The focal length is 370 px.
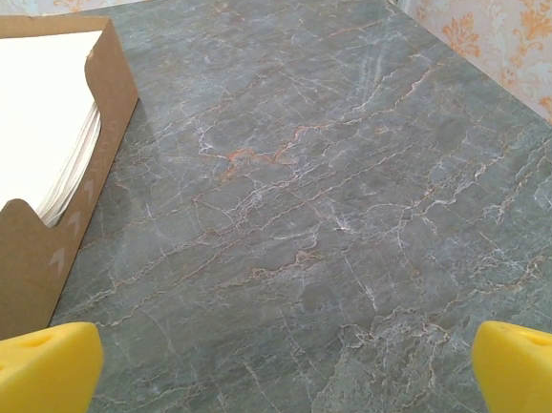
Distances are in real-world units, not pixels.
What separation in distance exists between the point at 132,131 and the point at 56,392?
0.658 ft

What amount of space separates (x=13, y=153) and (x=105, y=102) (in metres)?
0.060

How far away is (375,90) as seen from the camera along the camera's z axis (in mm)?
273

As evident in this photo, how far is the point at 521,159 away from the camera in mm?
223

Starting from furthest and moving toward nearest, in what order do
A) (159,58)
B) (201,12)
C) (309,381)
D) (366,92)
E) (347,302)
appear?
(201,12) → (159,58) → (366,92) → (347,302) → (309,381)

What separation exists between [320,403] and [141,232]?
0.121 meters

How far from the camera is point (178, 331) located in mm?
164

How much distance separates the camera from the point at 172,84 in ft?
0.934

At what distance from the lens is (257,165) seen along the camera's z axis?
0.227 m

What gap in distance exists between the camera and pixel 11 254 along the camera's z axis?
0.462 feet

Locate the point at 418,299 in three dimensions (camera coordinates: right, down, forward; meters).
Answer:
(0.066, 0.042, 0.170)

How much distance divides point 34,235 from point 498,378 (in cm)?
16.6

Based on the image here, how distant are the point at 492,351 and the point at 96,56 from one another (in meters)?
0.229

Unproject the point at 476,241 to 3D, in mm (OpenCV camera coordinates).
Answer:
(103, 18, 188)

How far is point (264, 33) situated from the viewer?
1.090 feet

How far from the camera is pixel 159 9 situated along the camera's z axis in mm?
371

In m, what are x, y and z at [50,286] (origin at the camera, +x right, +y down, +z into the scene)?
(-0.098, 0.035, 0.165)

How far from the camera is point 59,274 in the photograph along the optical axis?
17.2 centimetres

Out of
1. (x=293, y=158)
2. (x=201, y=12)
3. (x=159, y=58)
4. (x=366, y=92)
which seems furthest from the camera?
(x=201, y=12)

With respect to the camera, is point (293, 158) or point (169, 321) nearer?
point (169, 321)

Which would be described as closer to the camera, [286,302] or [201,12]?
[286,302]

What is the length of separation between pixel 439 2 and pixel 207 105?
0.297 meters

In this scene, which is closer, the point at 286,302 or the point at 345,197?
the point at 286,302
